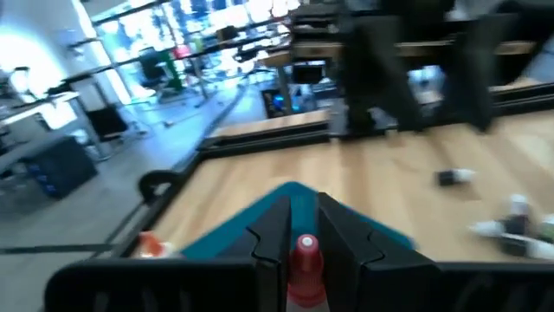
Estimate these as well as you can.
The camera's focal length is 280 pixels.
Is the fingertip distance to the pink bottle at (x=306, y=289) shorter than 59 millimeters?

Yes.

